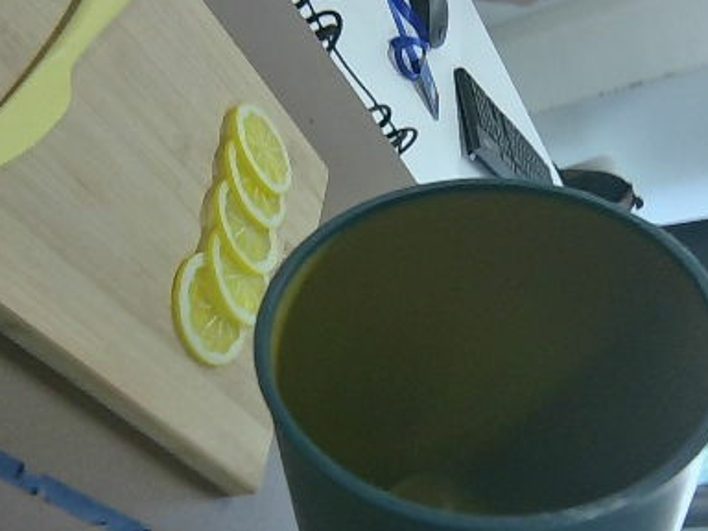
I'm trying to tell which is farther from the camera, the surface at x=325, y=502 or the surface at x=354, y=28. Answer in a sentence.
Between the surface at x=325, y=502 and the surface at x=354, y=28, the more distant from the lens is the surface at x=354, y=28.

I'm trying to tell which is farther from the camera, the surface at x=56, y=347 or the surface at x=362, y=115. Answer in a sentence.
Between the surface at x=56, y=347 and the surface at x=362, y=115, the more distant from the lens is the surface at x=362, y=115.

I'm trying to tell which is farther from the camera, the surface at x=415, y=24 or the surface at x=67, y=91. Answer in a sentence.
Between the surface at x=415, y=24 and the surface at x=67, y=91, the more distant from the lens is the surface at x=415, y=24.

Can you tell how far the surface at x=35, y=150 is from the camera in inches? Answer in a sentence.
Relative to the camera, the surface at x=35, y=150 sits at a depth of 14.8 in.

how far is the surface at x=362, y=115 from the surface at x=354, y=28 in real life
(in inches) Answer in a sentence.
The segment joining the surface at x=354, y=28 and the surface at x=362, y=115 has a length of 12.1 in.

